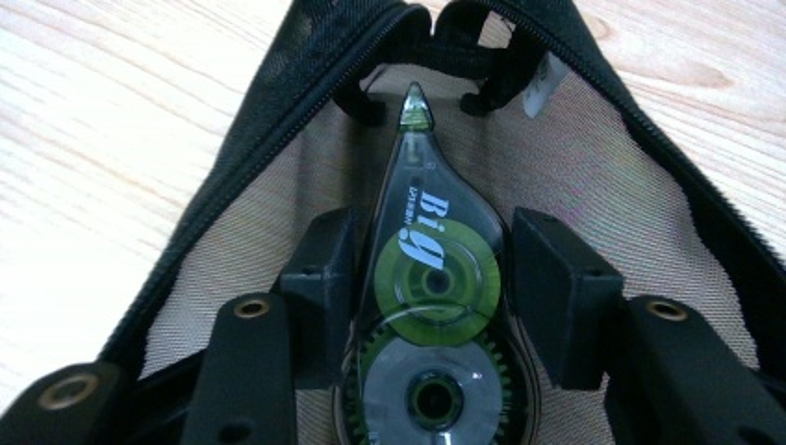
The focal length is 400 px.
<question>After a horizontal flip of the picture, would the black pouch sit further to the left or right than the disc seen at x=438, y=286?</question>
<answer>left</answer>
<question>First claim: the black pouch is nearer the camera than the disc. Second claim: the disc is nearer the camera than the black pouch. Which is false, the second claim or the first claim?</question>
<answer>the first claim</answer>
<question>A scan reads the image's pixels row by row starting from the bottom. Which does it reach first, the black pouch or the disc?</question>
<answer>the disc</answer>
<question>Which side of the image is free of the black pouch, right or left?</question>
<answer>left</answer>
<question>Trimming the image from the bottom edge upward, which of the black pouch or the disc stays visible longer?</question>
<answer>the black pouch</answer>
